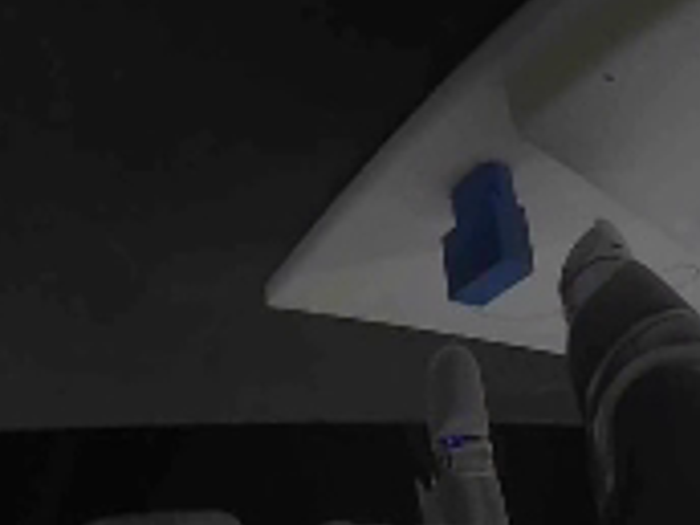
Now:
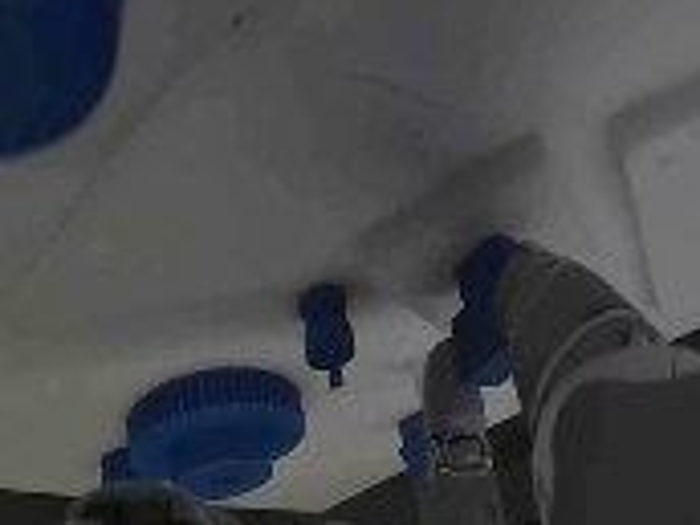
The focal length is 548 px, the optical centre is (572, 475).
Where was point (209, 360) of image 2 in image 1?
out of view
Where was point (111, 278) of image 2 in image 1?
out of view
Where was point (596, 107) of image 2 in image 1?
out of view
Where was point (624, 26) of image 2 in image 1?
out of view
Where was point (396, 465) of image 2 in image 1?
out of view
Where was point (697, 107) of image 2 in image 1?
out of view
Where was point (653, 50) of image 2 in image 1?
out of view
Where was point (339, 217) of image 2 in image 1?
out of view
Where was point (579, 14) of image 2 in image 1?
out of view
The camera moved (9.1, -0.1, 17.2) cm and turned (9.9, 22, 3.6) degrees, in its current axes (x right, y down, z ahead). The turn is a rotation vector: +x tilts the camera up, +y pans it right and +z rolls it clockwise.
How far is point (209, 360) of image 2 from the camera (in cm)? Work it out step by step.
Same point in image 1: out of view, so can't triangulate
Estimated depth ≈ 13.9 cm
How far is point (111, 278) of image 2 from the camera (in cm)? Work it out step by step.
Same point in image 1: out of view, so can't triangulate
Estimated depth ≈ 9.3 cm
